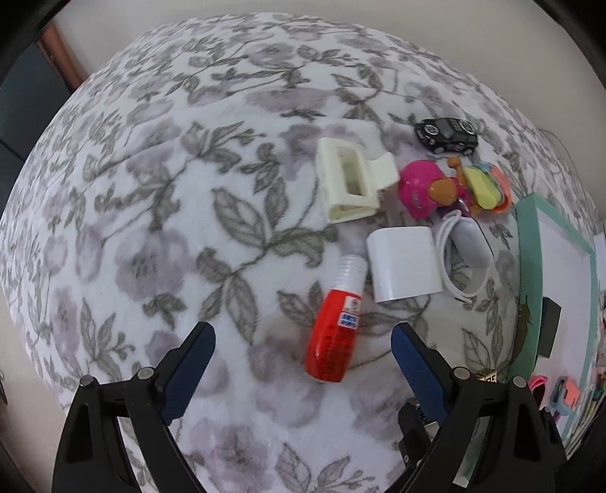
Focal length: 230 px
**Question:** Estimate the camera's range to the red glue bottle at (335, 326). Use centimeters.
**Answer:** Maybe 11.9 cm.

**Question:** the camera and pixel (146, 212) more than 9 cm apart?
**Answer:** yep

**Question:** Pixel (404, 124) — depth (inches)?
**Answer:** Pixel (404, 124) sits about 7.2 in away.

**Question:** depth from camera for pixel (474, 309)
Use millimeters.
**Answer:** About 142 mm from the camera.

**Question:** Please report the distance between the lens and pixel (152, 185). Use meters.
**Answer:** Roughly 0.163 m.

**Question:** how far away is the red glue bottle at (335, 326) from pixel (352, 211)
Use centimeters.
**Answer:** About 6.9 cm.

